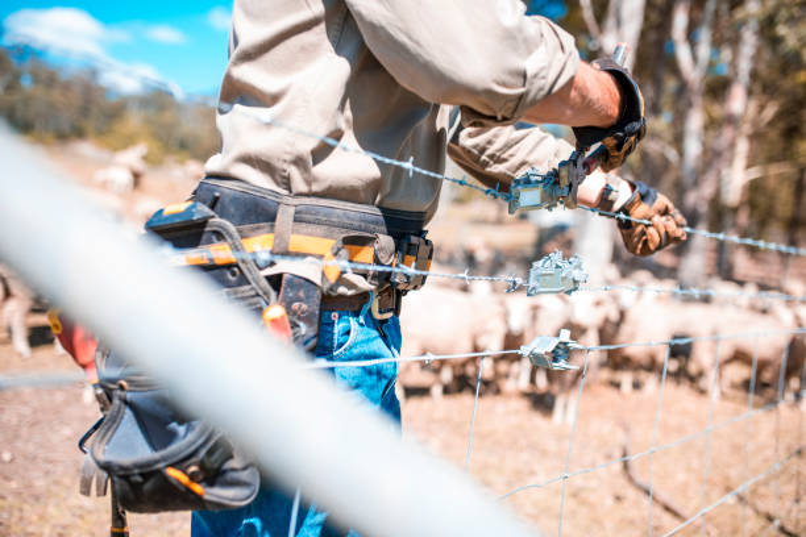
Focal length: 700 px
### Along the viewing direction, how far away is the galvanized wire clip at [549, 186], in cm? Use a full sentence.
From the lens, the galvanized wire clip at [549, 186] is about 107.7 cm away.

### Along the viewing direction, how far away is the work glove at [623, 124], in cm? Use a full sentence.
From the lens, the work glove at [623, 124] is about 101.7 cm away.

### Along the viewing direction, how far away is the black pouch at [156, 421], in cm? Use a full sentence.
From the lens, the black pouch at [156, 421] is about 86.9 cm away.

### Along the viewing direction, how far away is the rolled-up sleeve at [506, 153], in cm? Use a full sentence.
From the lens, the rolled-up sleeve at [506, 153] is about 124.1 cm away.

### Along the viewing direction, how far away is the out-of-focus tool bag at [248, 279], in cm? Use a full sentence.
From the lens, the out-of-focus tool bag at [248, 279] is about 88.0 cm away.

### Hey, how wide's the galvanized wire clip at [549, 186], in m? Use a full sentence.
In reality, the galvanized wire clip at [549, 186] is 0.080 m wide.

